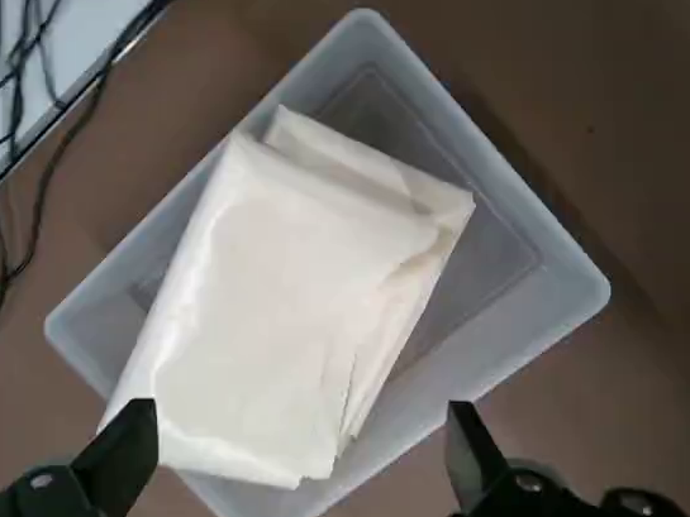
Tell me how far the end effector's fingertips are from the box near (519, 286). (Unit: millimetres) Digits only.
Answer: 298
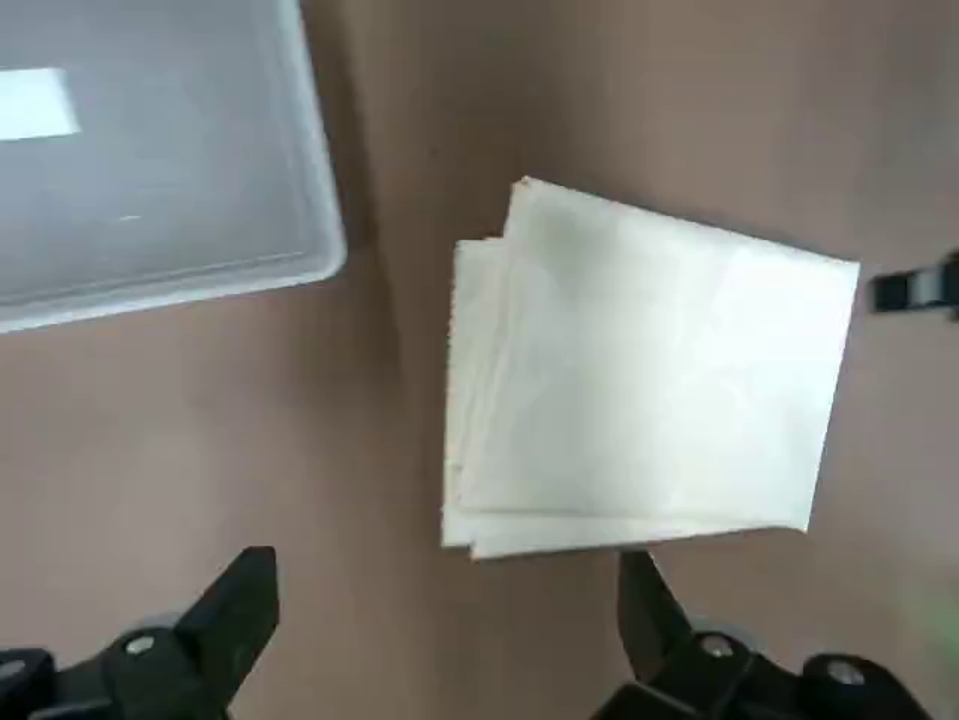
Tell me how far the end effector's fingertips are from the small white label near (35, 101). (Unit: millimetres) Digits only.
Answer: 373
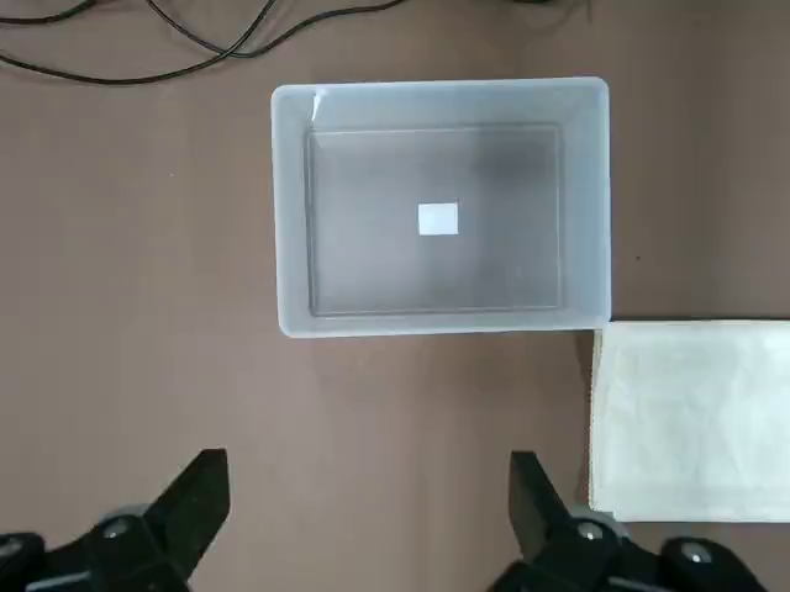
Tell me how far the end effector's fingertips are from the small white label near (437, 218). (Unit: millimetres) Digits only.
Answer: 436
